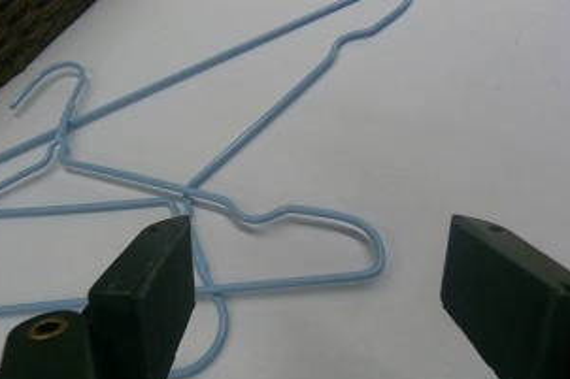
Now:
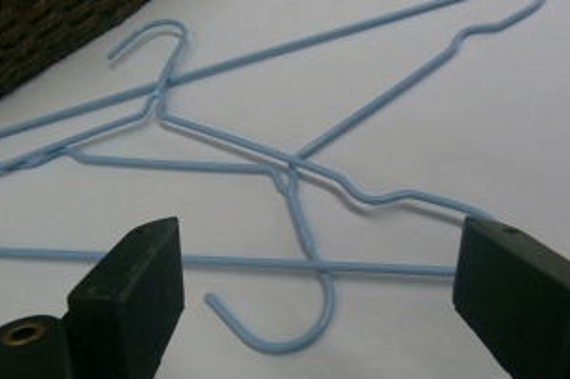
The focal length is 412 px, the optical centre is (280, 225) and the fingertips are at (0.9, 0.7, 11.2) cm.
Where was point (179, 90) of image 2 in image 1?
[81, 131]
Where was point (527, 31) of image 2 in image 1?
[398, 31]
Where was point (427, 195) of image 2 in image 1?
[306, 207]
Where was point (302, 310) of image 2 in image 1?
[201, 333]
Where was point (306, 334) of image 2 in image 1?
[204, 357]
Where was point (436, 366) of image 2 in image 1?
[322, 370]
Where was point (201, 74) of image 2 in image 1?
[101, 113]
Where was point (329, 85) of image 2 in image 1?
[218, 110]
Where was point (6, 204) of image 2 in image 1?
out of view
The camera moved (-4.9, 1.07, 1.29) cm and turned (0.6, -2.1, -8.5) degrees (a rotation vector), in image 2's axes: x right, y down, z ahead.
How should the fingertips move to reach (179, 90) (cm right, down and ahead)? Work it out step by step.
Match in image 1: (81, 131)
Lens distortion: small
Without the rotation = (81, 131) rotated by (-0.6, 2.1, 8.5) degrees = (115, 110)
Parallax in x = 115 - 179 = -64 px
Pixels from centre = 115 - 280 = -165 px
Depth = (focal length * move right - pixels from centre * move ahead) / parallax = (412 * (-4.9) - (-165) * 1.29) / (-64) = (-2018.8 - (-212.85)) / (-64) = -1805.95 / (-64) = 28.2 cm
Right of the camera = (x - centre x) * depth / focal length = (179 - 280) * 28.2 / 412 = -6.9 cm
Down from the camera = (y - centre y) * depth / focal length = (90 - 225) * 28.2 / 412 = -9.2 cm
From the fingertips = (right, down, depth) - fingertips = (-6.9, -9.2, 28.2) - (0.9, 0.7, 11.2) = (-7.8, -9.9, 17.0) cm
Between the fingers? no
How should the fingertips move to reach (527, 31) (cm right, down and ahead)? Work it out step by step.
Match in image 1: (398, 31)
Lens distortion: small
Without the rotation = (398, 31) rotated by (-0.6, 2.1, 8.5) degrees = (441, 55)
Parallax in x = 441 - 527 = -86 px
Pixels from centre = 441 - 280 = 161 px
Depth = (focal length * move right - pixels from centre * move ahead) / parallax = (412 * (-4.9) - 161 * 1.29) / (-86) = (-2018.8 - 207.69) / (-86) = -2226.49 / (-86) = 25.9 cm
Right of the camera: about 15.7 cm
Down from the camera: about -12.4 cm
From the fingertips = (right, down, depth) - fingertips = (15.7, -12.4, 25.9) - (0.9, 0.7, 11.2) = (14.8, -13.1, 14.7) cm
Between the fingers? no
